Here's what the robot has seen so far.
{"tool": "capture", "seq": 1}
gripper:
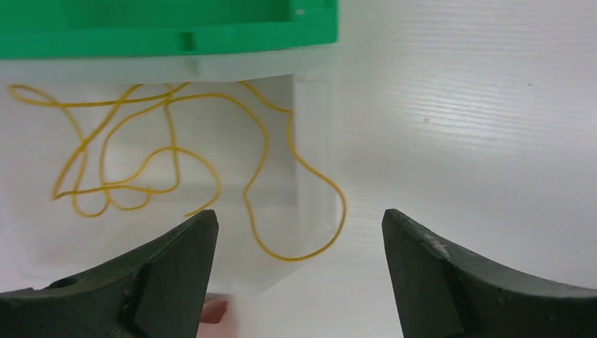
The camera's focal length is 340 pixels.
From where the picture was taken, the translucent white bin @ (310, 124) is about twenty-two centimetres away.
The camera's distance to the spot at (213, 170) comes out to twenty-four centimetres.
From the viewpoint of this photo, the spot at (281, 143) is twenty-two centimetres away.
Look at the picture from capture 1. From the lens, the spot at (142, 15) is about twenty centimetres away.
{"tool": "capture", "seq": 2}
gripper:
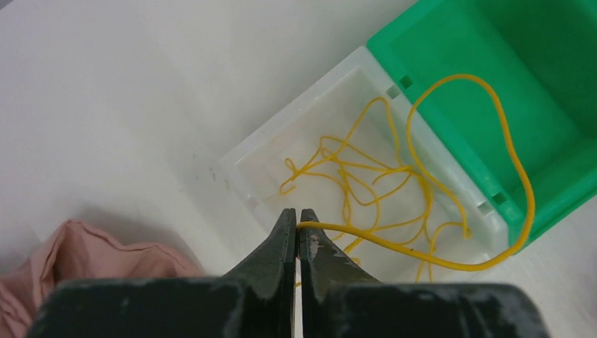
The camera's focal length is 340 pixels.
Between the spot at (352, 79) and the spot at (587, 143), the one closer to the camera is the spot at (352, 79).
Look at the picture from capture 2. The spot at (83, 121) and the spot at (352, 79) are twenty-five centimetres apart.
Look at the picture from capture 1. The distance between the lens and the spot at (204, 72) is thirteen centimetres.
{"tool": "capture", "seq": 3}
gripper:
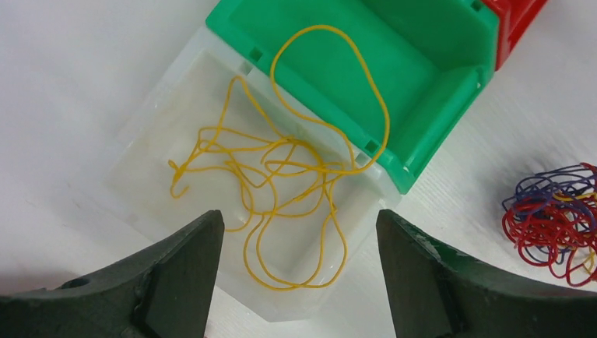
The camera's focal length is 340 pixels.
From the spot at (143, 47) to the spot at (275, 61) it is thirteen centimetres.
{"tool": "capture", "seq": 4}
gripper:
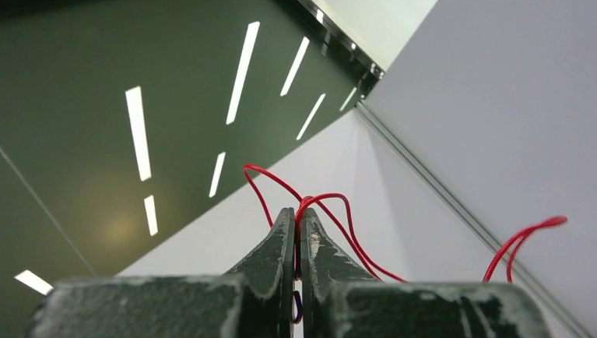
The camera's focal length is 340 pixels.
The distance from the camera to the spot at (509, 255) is ninety-five centimetres.
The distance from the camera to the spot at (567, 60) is sixty-four centimetres.
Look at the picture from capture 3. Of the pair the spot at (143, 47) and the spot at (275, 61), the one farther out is the spot at (143, 47).
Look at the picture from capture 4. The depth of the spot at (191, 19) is one hundred fifty-five centimetres.
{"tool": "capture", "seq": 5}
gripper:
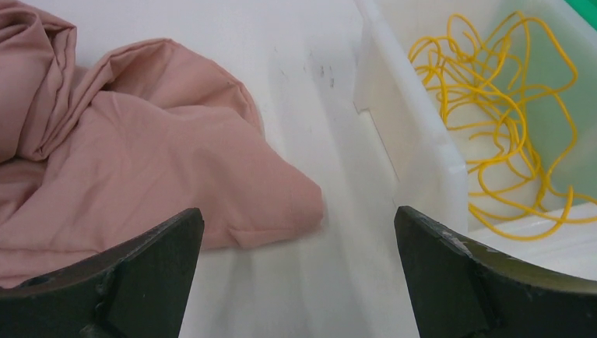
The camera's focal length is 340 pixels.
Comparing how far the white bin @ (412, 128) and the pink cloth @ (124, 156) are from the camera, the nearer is the white bin.
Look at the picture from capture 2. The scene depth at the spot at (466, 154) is twenty centimetres.
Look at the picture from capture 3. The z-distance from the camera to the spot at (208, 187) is twenty-seven centimetres.
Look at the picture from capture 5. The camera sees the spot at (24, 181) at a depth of twenty centimetres.
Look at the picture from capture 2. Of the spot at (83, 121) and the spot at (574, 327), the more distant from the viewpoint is the spot at (83, 121).
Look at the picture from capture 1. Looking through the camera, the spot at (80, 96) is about twenty-two centimetres away.
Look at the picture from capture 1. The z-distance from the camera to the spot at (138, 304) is eight centimetres.
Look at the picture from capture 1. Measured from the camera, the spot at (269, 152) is twenty-three centimetres away.
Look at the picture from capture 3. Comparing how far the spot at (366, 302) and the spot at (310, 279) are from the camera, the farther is the spot at (366, 302).
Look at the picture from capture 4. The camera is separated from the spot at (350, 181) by ninety-three centimetres.
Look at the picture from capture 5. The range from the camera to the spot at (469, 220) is twenty-one centimetres.
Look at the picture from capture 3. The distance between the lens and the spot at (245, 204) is twenty-eight centimetres.
